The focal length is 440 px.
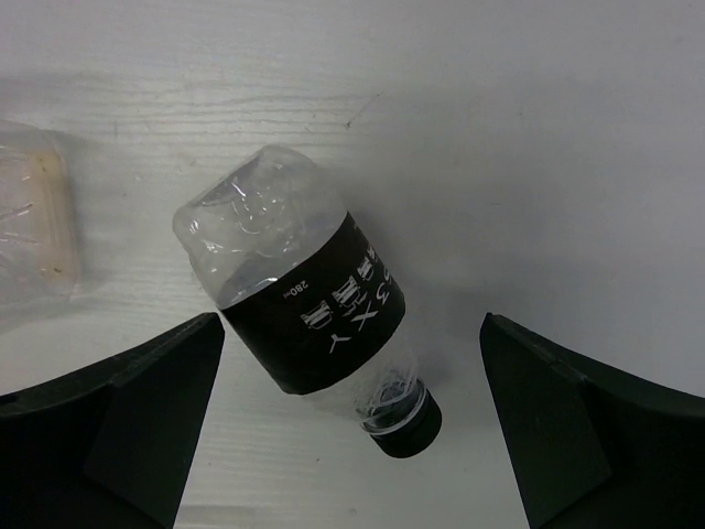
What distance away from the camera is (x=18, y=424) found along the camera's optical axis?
0.061 meters

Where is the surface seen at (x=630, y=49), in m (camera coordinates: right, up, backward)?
(0.121, 0.091, -0.184)

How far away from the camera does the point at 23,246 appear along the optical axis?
0.196 metres

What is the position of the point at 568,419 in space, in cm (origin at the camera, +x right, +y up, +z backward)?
(4.5, -3.2, -8.8)

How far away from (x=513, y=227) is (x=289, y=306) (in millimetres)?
116

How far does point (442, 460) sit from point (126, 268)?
0.596 feet

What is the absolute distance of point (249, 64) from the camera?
0.182 meters

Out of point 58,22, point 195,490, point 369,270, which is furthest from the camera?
point 195,490

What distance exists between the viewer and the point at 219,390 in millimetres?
212

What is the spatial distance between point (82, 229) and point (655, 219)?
26.3 centimetres

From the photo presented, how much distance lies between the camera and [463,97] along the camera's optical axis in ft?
0.612

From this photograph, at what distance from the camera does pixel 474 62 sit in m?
0.184

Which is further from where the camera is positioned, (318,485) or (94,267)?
(318,485)

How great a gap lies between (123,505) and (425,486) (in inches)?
6.89

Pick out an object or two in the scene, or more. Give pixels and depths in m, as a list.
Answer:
- black-labelled bottle [315, 313]: 0.140 m

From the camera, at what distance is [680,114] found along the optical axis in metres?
0.189

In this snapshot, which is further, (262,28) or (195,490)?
(195,490)

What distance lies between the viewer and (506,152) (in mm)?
192
